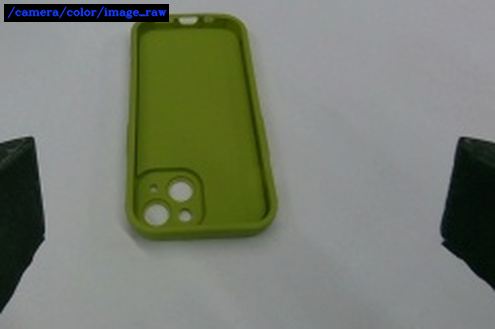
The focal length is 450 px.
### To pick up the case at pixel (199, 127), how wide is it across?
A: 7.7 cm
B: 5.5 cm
A

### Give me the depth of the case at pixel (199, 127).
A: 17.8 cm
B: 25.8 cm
B

